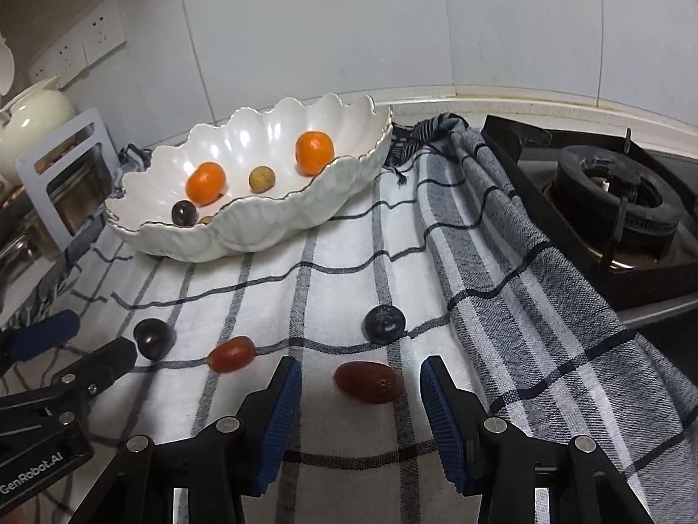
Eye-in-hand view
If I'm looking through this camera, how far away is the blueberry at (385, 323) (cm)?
16.7cm.

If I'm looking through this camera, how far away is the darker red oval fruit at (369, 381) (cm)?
14.4cm.

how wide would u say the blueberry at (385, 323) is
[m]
0.023m.

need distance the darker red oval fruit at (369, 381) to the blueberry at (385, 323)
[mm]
34mm.

